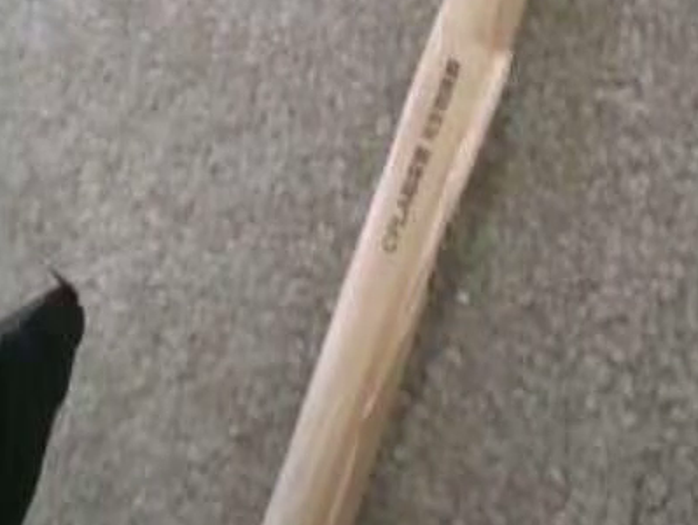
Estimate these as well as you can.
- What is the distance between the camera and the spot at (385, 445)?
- 15.6 cm.
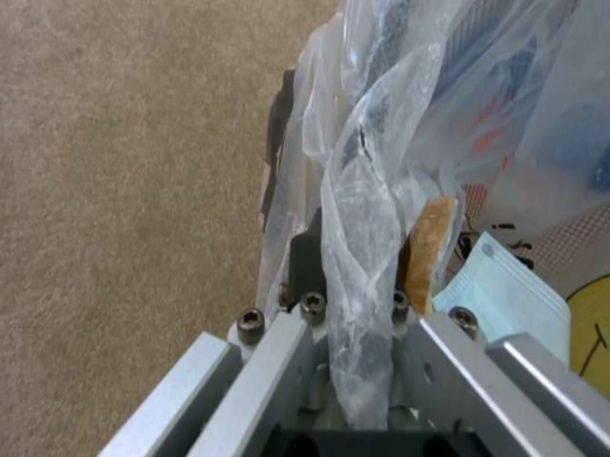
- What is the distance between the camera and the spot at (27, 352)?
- 23.3 cm.
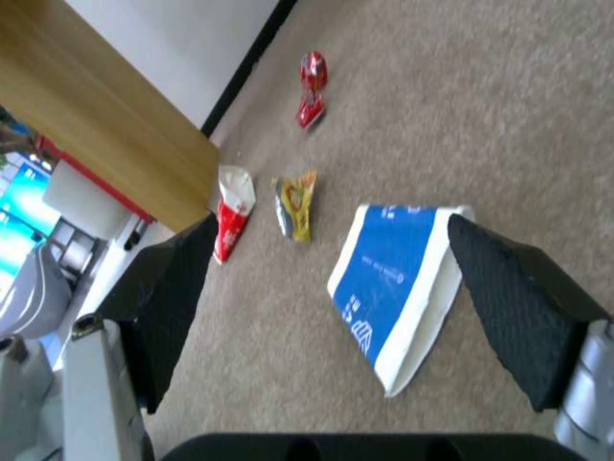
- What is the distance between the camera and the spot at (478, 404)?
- 19.6 cm.
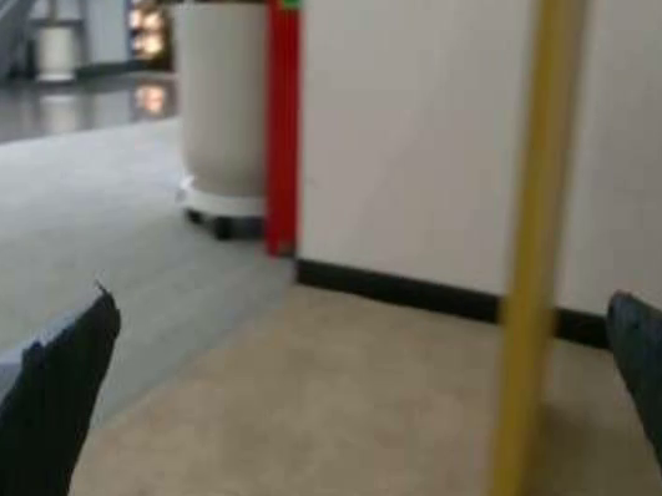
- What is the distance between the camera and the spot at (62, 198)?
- 184.7 cm.
